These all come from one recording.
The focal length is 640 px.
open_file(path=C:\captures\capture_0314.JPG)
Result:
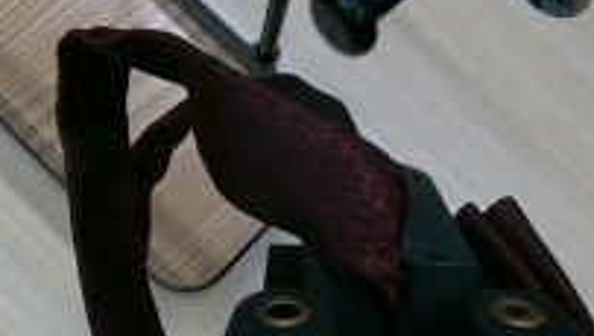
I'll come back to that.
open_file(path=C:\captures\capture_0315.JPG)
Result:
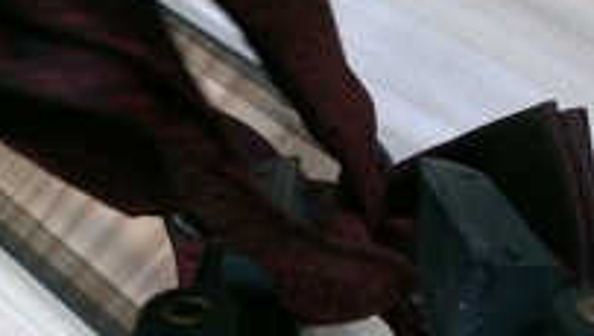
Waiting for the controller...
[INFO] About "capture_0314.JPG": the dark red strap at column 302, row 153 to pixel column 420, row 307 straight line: 2.8 centimeters
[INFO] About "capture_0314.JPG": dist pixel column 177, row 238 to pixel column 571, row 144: 20.9 centimeters
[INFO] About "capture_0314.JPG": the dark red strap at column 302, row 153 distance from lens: 9.3 centimeters
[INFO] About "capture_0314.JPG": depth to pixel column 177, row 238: 27.4 centimeters
